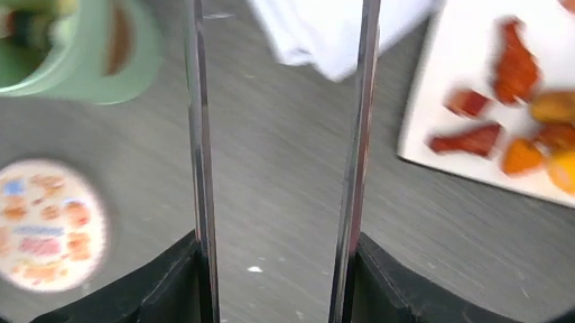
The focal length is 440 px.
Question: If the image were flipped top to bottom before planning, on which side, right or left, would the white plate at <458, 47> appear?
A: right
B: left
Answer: A

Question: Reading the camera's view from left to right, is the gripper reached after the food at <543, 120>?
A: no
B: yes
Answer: A

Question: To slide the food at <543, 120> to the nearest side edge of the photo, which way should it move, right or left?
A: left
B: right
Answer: B

